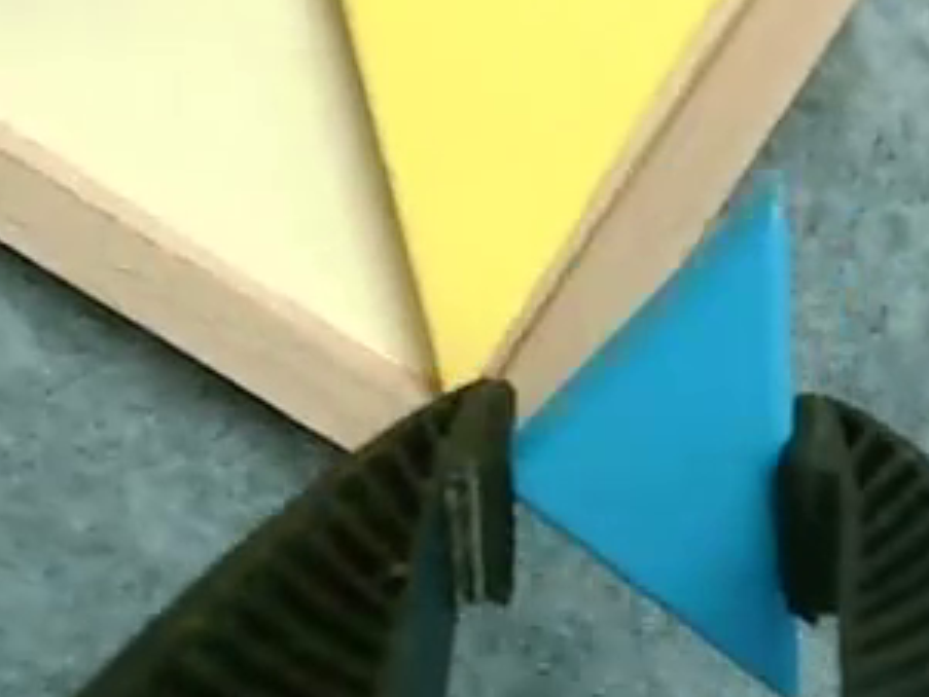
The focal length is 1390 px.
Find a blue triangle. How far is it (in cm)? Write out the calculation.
Location: (652, 454)
Opposite edges: (516, 447), (784, 442)
Size in pixels = √((784 - 516)² + (447 - 442)²) = 268 px
Actual size ≈ 2.3 cm
Depth = focal length · actual size / size in pixels = 1390 · 2.3 / 268 = 11.9 cm
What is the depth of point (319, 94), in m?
0.162
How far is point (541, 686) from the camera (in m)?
0.177
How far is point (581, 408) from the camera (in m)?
0.120
